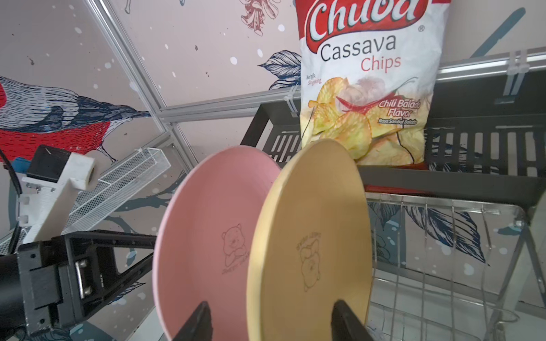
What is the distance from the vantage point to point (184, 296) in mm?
184

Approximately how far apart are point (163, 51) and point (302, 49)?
0.417 metres

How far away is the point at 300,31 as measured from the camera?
0.322 metres

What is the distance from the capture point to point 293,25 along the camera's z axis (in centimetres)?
39.9

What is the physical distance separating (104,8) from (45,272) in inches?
24.66

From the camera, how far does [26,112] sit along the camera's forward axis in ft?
1.619

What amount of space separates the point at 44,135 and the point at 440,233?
87.2 cm

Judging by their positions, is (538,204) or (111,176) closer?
(538,204)

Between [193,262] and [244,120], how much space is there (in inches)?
16.59

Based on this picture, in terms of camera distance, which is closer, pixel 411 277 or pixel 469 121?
pixel 469 121

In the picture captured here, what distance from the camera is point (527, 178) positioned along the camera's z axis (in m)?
0.191

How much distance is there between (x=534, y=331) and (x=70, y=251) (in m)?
0.669

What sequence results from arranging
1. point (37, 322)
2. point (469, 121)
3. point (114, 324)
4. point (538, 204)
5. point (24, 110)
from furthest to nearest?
point (114, 324)
point (24, 110)
point (469, 121)
point (538, 204)
point (37, 322)

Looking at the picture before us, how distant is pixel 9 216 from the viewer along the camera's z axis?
1.569 ft

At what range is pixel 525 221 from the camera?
20.6 centimetres

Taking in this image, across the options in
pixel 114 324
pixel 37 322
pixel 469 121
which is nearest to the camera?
pixel 37 322

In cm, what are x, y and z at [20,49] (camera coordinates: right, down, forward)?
(-51.7, -23.1, 48.1)

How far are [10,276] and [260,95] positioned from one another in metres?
0.393

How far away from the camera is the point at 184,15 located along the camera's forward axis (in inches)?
19.40

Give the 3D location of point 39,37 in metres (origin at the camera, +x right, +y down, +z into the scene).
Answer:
(-0.498, -0.264, 0.503)

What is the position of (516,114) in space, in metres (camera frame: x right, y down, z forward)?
(0.282, -0.061, 0.271)

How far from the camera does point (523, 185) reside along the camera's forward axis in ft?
0.645

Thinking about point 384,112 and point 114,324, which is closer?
point 384,112
